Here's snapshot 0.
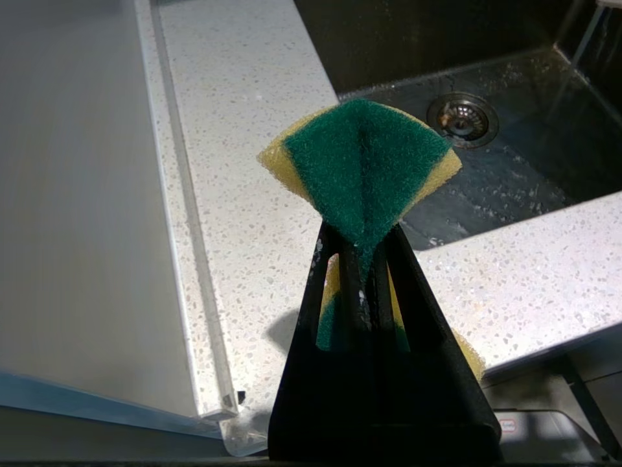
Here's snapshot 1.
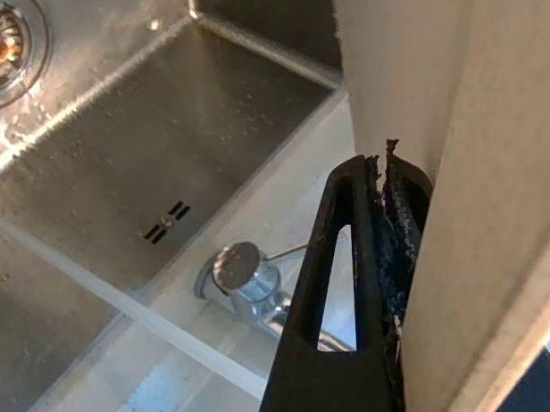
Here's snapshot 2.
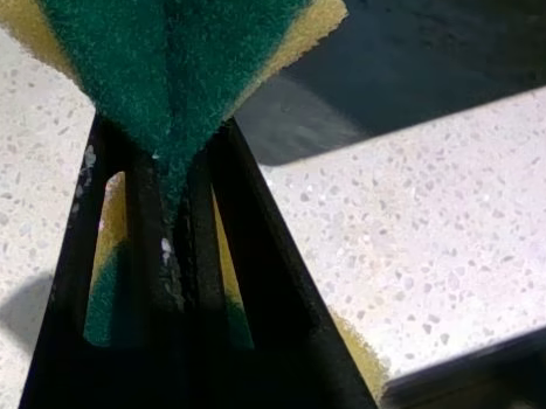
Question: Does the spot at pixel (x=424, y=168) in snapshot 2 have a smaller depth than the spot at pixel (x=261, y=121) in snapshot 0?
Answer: yes

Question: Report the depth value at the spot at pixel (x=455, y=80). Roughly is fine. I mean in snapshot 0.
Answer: 73 cm

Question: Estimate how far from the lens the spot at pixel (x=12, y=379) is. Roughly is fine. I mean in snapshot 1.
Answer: 47 cm

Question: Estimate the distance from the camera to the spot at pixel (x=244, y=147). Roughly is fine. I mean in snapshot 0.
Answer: 40 cm

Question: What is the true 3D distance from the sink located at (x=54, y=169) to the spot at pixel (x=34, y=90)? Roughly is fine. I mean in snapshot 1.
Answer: 8 cm

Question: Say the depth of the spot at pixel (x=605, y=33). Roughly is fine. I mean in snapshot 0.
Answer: 68 cm

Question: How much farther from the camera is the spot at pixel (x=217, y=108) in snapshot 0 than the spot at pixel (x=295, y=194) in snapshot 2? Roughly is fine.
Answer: 8 cm

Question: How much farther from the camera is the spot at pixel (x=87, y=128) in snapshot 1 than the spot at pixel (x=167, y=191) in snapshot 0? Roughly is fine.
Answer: 28 cm

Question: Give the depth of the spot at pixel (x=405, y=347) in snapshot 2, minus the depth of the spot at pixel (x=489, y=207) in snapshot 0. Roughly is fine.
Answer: -29 cm

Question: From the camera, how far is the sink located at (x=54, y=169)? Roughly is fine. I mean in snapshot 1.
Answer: 58 cm

